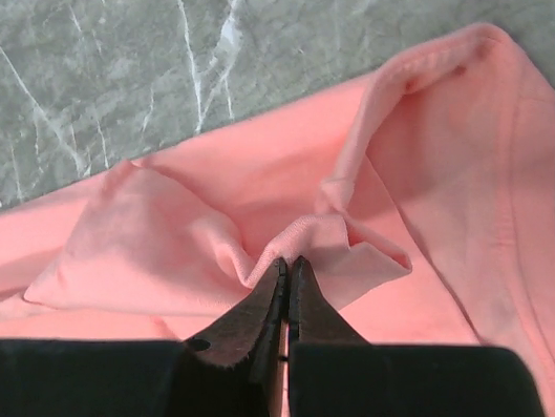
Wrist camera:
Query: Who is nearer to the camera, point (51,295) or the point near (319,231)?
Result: the point near (319,231)
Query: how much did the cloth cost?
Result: can't tell from a photo
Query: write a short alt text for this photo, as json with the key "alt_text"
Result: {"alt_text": "a black gripper pinching a fold of pink fabric on a grey marbled surface"}
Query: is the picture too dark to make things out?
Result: no, it's lit well enough
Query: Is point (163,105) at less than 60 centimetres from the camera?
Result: yes
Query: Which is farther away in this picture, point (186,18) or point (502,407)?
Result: point (186,18)
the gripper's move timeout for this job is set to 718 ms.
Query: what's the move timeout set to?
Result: 718 ms
